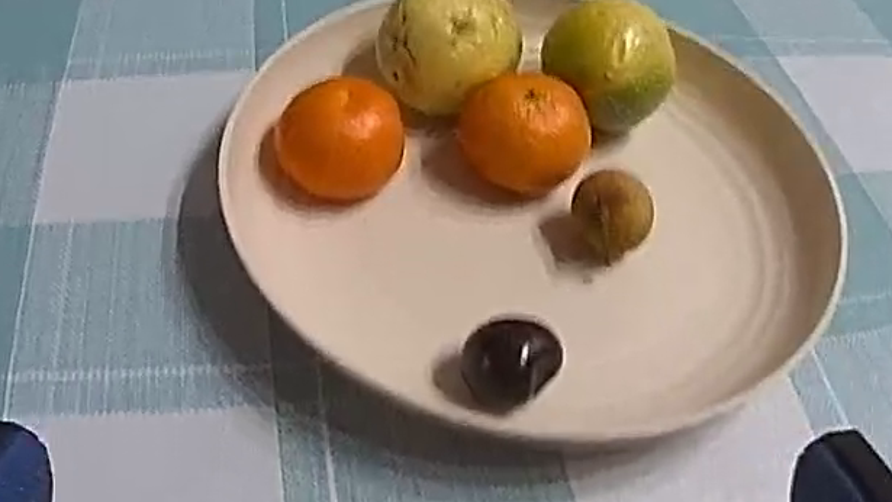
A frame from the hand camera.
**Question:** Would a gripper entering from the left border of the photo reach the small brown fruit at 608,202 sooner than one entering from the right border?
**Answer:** No.

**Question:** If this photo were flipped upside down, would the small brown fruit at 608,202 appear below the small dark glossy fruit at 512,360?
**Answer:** Yes.

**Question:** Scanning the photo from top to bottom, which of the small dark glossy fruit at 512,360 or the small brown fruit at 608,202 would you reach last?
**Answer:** The small dark glossy fruit.

